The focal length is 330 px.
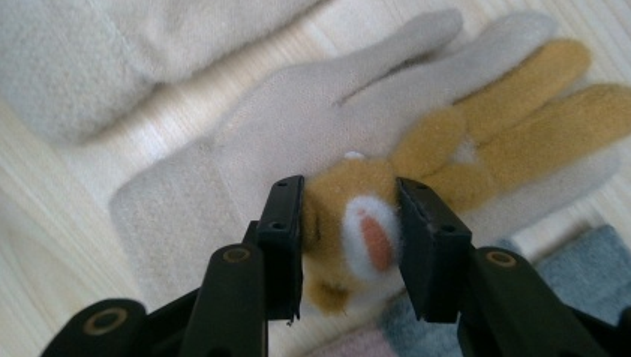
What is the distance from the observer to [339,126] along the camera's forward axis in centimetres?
9.6

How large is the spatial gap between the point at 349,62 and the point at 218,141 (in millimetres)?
53

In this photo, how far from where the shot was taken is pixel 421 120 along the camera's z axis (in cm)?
9.4

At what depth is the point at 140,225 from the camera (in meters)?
0.125

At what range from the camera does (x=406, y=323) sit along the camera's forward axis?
12.8 centimetres

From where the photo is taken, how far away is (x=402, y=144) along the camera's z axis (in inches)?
3.70

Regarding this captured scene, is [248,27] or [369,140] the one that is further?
[248,27]

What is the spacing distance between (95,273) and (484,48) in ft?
0.575

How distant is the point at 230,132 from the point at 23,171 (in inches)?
4.28

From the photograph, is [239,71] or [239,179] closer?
[239,179]

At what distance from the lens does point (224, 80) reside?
0.140 meters

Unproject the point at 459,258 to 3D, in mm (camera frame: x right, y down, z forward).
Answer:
(30, 17, 67)

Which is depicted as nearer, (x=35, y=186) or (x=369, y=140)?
(x=369, y=140)

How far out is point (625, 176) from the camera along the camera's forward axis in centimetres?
13.7

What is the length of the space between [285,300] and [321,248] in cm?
1.9

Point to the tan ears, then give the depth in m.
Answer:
[516,89], 0.097 m

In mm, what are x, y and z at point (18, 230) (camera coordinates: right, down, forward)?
(-131, 23, 143)

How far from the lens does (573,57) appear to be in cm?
9.7
